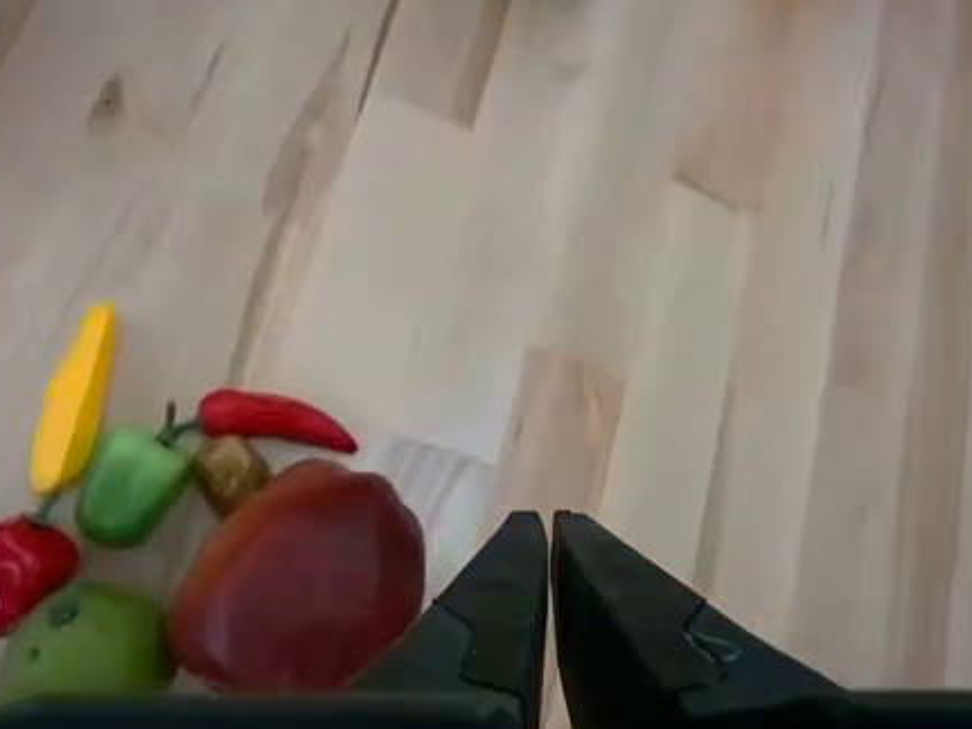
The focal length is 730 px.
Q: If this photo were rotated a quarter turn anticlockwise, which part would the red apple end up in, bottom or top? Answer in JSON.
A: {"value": "bottom"}
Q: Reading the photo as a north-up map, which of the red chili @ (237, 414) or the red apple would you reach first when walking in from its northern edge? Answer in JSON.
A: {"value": "the red chili"}
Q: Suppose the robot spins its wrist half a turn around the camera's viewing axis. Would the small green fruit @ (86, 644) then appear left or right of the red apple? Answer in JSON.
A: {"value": "right"}
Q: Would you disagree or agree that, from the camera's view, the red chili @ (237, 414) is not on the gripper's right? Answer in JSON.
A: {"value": "agree"}
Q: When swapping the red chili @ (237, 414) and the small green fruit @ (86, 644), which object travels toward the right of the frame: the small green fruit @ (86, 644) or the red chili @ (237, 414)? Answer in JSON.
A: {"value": "the small green fruit"}
